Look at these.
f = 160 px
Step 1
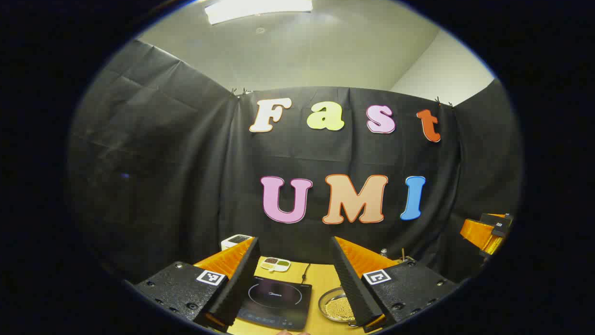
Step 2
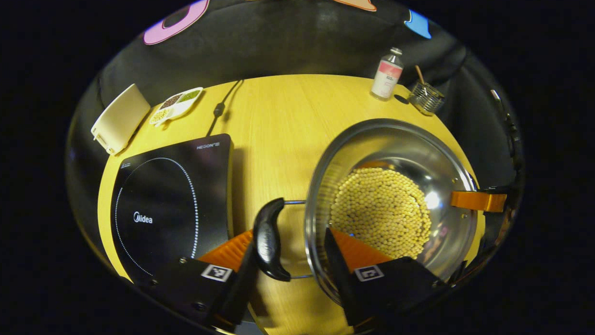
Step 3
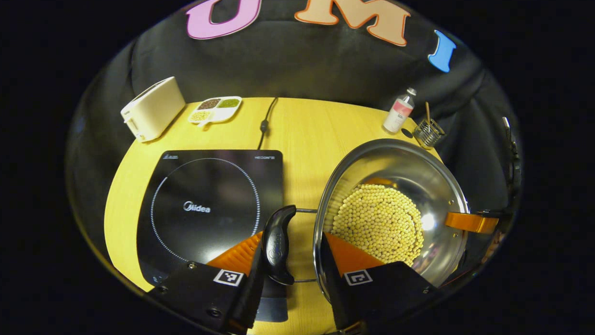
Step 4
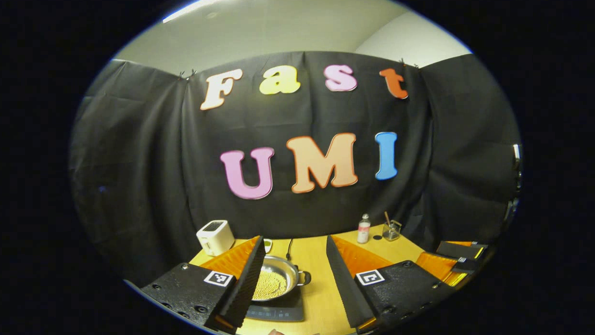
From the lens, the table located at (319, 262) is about 568 millimeters away.
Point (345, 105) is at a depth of 742 millimeters.
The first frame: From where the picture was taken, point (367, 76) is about 1735 millimeters away.
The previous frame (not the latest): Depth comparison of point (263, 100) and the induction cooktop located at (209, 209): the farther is point (263, 100).
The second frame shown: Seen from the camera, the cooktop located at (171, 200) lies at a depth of 129 millimeters.
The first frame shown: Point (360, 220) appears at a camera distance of 755 millimeters.
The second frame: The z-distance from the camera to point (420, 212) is 165 millimeters.
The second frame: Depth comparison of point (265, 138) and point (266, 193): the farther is point (265, 138).
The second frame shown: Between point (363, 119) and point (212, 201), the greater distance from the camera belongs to point (363, 119).
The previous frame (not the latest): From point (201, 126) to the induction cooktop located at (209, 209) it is 281 millimeters.
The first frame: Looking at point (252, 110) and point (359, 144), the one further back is point (252, 110).
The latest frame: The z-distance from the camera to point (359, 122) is 750 millimeters.
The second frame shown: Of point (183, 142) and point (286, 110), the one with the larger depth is point (286, 110).
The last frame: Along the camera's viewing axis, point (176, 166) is 712 millimeters out.
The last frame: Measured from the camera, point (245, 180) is 782 millimeters away.
